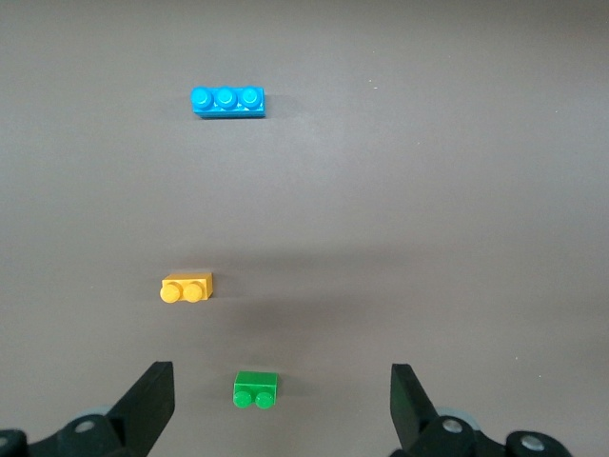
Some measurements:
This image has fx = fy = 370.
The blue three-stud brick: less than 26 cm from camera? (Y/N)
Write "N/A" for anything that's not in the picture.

N

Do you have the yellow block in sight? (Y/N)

Y

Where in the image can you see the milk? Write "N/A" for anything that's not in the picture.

N/A

